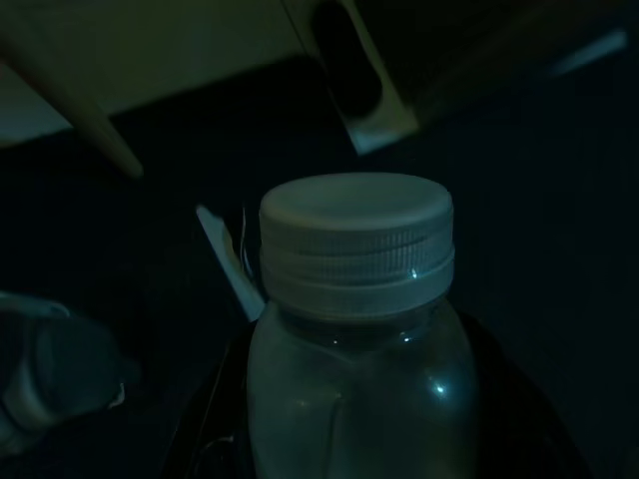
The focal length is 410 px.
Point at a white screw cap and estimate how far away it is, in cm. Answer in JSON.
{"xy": [354, 245], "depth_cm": 6.2}
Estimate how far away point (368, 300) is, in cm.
6.4
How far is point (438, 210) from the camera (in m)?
0.069
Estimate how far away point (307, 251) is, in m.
0.065
